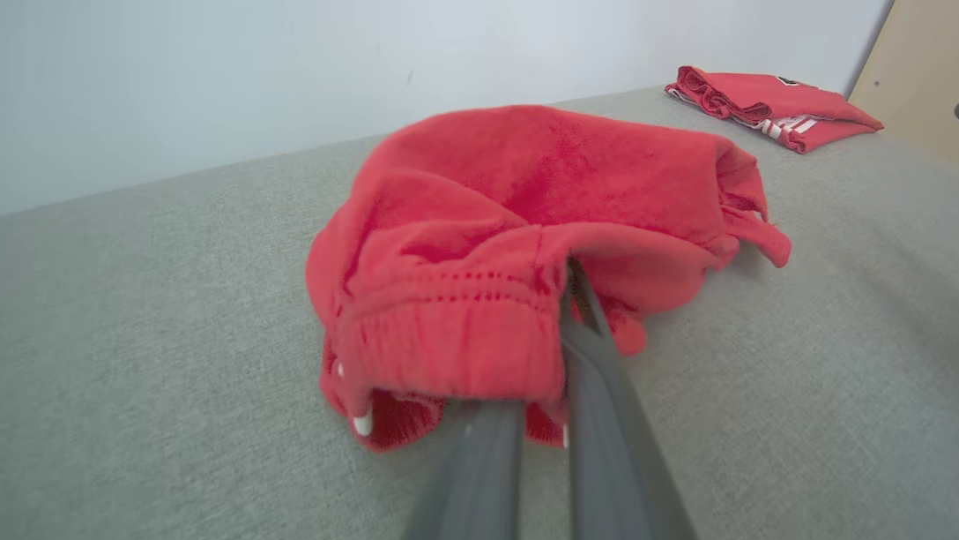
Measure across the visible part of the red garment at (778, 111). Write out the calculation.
Real span ~ 20.2 cm
Endpoints: (676, 81), (855, 134)
Span in pixels = sqrt((855 - 676)**2 + (134 - 81)**2) = 187 px
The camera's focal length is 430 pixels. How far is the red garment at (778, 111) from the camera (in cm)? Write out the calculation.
Depth = focal length * real span / span in pixels = 430 * 20.2 / 187 = 46.4 cm
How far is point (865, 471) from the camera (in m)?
0.19
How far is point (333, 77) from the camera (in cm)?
48.8
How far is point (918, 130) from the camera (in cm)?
106.1
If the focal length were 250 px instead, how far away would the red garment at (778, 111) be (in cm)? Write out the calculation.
Depth = focal length * real span / span in pixels = 250 * 20.2 / 187 = 27.0 cm
